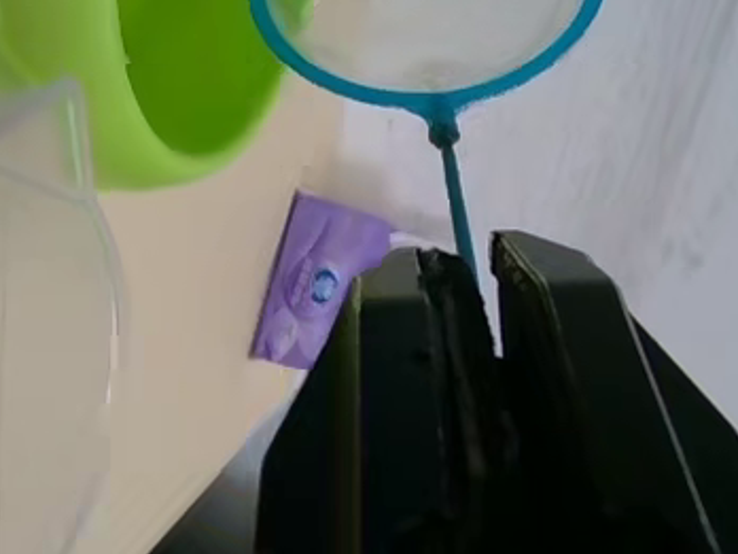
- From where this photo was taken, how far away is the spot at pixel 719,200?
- 625 mm.
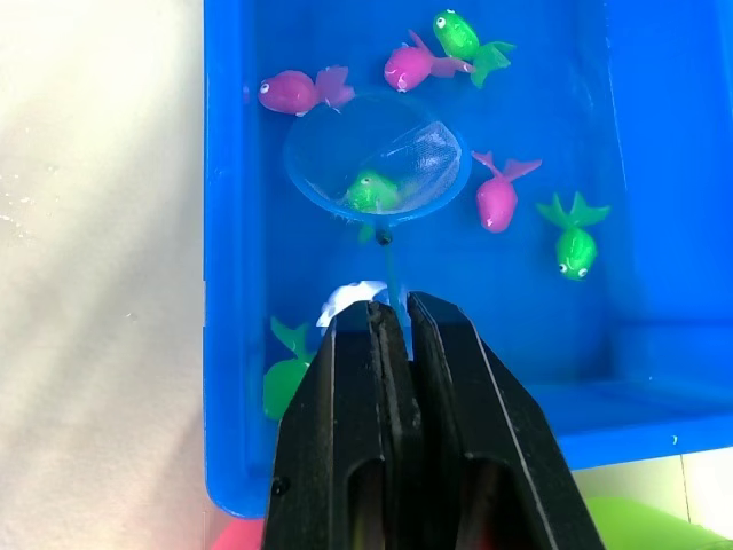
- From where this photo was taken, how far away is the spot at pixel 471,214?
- 195 mm.
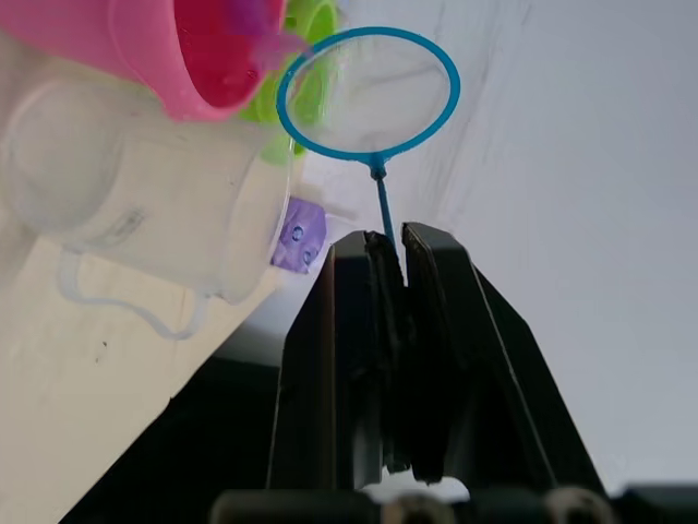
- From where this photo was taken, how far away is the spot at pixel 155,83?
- 135 mm.
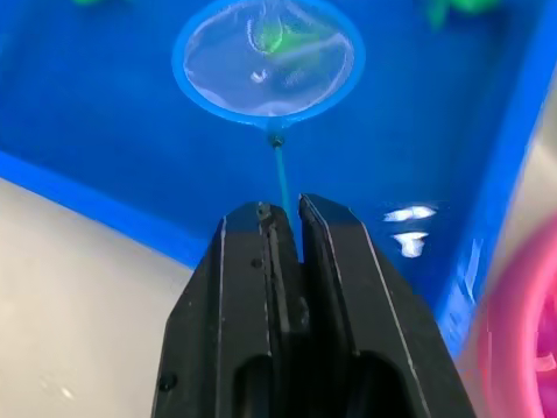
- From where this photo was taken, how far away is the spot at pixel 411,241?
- 188 mm.
